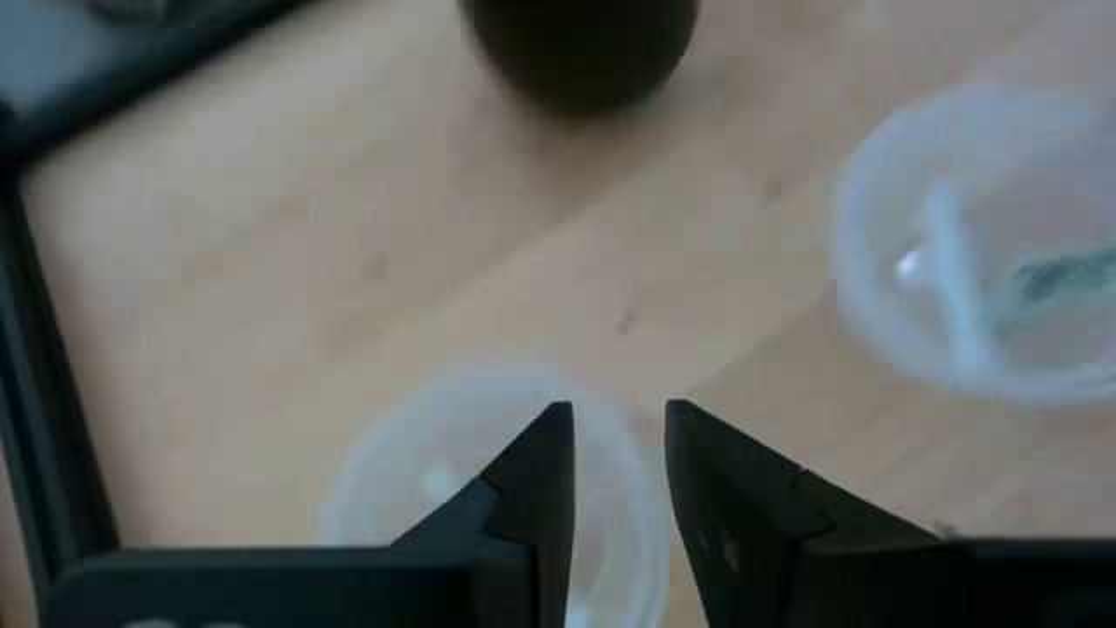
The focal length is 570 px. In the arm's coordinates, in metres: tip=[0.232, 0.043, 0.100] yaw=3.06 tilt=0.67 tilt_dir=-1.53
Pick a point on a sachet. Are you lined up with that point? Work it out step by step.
Sachet: pixel (1055, 276)
Spot straight below the gripper: (621, 460)
Offset right in the image ≈ 0.170 m
Offset up in the image ≈ 0.066 m
Image right, in the arm's axes = (cos(yaw), sin(yaw)) = (cos(3.06), sin(3.06)) = (-0.997, 0.082)
Image up, in the arm's axes = (-sin(yaw), cos(yaw)) = (-0.082, -0.997)
Move = offset right · image right + offset up · image up = 0.170 · (-0.997, 0.082) + 0.066 · (-0.082, -0.997) = (-0.175, -0.052) m
Goal = tip + move = (0.232, 0.043) + (-0.175, -0.052) = (0.057, -0.009) m
Length of the move = √((-0.175)² + (-0.052)²) = 0.183 m
Lined up (within 0.02 m)? 0.183 ≥ 0.02, so no
